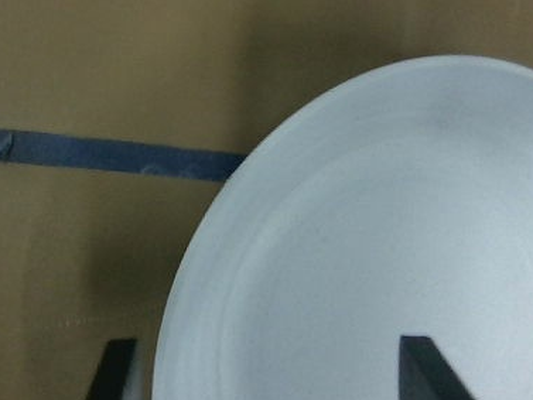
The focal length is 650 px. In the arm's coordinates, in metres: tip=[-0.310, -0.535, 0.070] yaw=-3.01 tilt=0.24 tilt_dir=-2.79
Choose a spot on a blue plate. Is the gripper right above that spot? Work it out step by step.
Blue plate: pixel (225, 260)
Spot straight below the gripper: (216, 305)
Gap right in the image ≈ 0.003 m
Gap up in the image ≈ 0.015 m
Image right, in the arm's axes = (cos(yaw), sin(yaw)) = (cos(-3.01), sin(-3.01)) = (-0.991, -0.131)
Image up, in the arm's axes = (-sin(yaw), cos(yaw)) = (0.131, -0.991)
Move = gap right × image right + gap up × image up = 0.003 × (-0.991, -0.131) + 0.015 × (0.131, -0.991) = (-0.001, -0.015) m
New position = tip + move = (-0.310, -0.535) + (-0.001, -0.015) = (-0.311, -0.550) m
Distance to move = √((-0.001)² + (-0.015)²) = 0.015 m
Lined up (within 0.02 m)? 0.015 < 0.02, so yes
